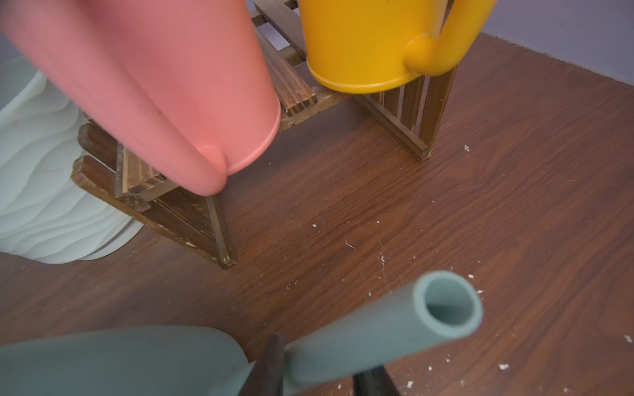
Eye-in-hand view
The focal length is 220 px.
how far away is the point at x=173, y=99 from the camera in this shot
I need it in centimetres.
9.6 centimetres from the camera.
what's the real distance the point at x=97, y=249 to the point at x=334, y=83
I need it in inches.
I get 14.6 inches.
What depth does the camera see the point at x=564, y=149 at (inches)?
Its depth is about 11.4 inches.
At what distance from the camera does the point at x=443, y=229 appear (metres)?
The camera is 0.264 metres from the point at x=443, y=229.
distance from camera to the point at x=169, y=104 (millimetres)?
Its depth is about 96 millimetres.
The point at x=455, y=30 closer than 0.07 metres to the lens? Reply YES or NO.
NO
